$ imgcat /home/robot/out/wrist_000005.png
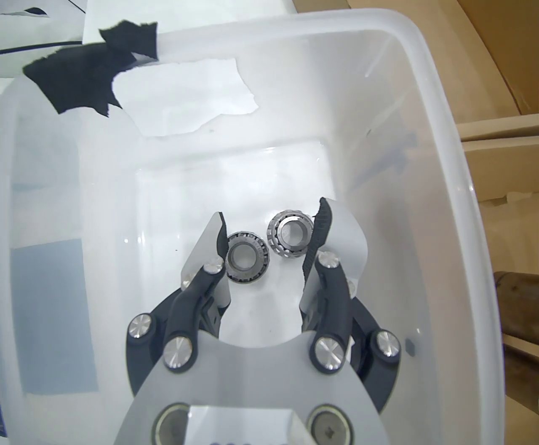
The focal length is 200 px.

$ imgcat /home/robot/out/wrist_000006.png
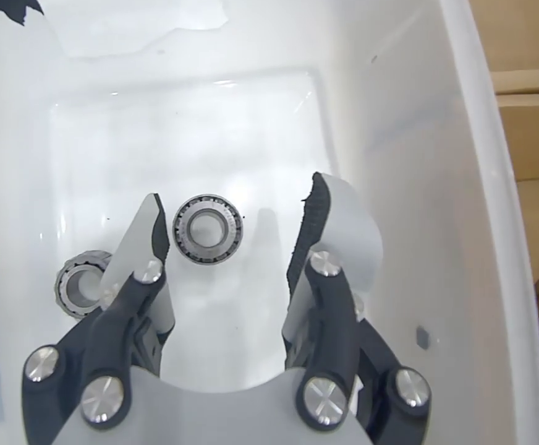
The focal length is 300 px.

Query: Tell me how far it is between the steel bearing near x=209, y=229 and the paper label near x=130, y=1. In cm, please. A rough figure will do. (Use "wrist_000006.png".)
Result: Best guess: 12 cm.
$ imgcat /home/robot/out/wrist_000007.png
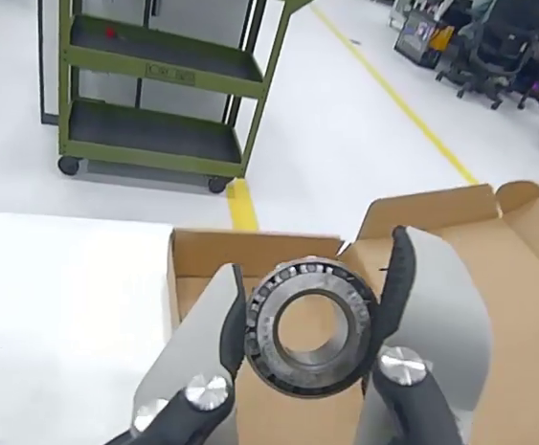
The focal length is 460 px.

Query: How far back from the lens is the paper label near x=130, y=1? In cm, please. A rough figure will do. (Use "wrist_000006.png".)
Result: 10 cm or so.
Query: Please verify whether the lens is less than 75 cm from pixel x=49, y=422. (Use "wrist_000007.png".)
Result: yep
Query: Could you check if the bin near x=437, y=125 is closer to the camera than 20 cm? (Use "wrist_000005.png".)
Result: yep
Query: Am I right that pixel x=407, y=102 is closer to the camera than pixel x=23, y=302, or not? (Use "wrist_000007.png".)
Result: nope
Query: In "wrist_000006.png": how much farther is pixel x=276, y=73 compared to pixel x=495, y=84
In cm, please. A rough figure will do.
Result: 6 cm, approximately.
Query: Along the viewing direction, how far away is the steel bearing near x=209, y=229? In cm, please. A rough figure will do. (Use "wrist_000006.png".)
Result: It's roughly 17 cm from the lens.
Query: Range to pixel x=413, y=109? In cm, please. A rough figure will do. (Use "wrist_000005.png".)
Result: Its depth is about 8 cm.
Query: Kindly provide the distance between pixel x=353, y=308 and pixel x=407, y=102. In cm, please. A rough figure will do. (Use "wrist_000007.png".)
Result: Around 322 cm.
